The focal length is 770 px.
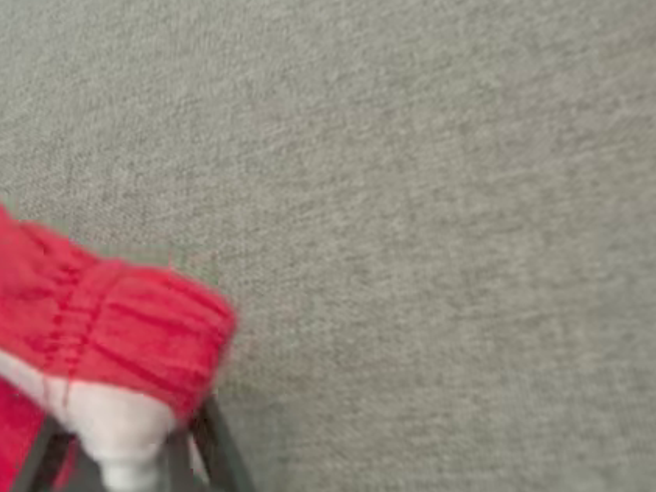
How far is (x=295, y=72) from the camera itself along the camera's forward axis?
15.5cm

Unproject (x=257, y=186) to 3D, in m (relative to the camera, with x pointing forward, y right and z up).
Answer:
(0.140, -0.013, 0.011)

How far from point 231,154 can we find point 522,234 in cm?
5.5

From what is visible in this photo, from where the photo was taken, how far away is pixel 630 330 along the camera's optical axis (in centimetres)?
10.7

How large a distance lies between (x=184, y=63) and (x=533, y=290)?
94mm

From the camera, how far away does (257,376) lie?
4.64 inches

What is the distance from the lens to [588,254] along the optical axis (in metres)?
0.114

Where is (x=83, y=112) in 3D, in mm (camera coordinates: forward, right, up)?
(172, -56, 32)

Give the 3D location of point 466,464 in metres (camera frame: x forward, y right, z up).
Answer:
(0.103, 0.016, -0.027)

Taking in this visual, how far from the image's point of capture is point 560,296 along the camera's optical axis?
112 mm

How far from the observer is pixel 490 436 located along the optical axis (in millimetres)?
104

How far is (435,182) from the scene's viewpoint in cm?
12.9

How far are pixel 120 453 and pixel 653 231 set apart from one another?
7.5 centimetres

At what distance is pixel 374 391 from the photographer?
0.366ft

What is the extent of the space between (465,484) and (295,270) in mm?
42

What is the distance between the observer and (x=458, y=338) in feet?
0.369

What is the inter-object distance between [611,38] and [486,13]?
2.2 centimetres
